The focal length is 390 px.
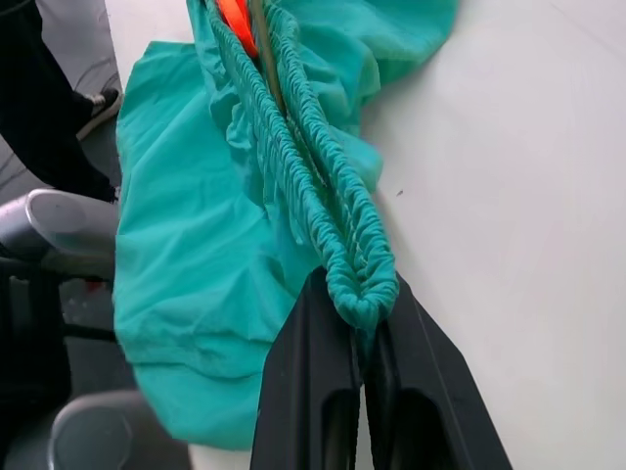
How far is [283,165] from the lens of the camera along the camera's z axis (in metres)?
0.095

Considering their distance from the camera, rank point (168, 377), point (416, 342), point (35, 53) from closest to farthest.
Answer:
point (416, 342) → point (168, 377) → point (35, 53)

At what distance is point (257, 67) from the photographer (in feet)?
0.463

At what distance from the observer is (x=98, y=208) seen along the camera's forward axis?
0.438m

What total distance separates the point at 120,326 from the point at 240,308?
2.35 inches

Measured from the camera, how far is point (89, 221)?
1.376ft

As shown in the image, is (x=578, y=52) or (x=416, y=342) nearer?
(x=416, y=342)

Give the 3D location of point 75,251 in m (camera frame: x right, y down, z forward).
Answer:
(-0.245, 0.016, 0.402)

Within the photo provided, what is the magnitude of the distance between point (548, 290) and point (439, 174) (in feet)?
0.279

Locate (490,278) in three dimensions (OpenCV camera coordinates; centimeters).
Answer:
(9.4, 2.2, 20.2)

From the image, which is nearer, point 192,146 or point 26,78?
point 192,146

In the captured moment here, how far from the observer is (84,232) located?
41.1cm

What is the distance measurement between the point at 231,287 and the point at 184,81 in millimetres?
168

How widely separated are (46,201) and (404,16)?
0.379m

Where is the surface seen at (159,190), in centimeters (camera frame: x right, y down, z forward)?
(-8.3, -2.5, 21.3)

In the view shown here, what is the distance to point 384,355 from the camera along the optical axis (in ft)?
0.210

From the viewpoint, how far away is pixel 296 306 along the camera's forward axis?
7.0 cm

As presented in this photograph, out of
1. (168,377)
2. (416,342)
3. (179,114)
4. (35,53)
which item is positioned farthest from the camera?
(35,53)

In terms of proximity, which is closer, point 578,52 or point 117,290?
point 117,290

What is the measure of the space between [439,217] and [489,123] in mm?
81

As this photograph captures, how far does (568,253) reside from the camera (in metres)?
0.207

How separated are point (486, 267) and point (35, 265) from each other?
0.388 m

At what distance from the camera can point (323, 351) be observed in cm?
6.3
